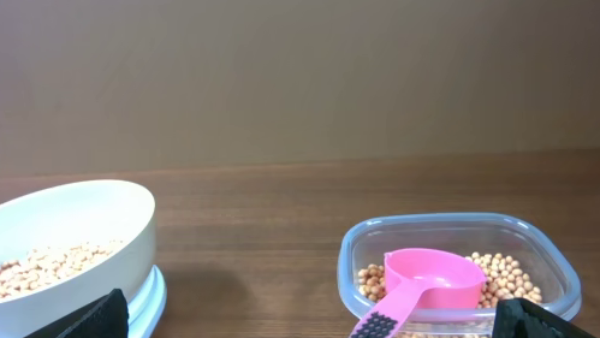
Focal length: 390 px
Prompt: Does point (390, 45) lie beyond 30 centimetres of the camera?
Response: yes

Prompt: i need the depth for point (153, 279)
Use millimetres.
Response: approximately 351 millimetres

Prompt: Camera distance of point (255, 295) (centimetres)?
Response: approximately 36.8 centimetres

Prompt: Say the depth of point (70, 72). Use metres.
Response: approximately 0.607 metres

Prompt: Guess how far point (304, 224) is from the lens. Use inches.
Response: approximately 18.6 inches

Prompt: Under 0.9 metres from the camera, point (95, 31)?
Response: yes

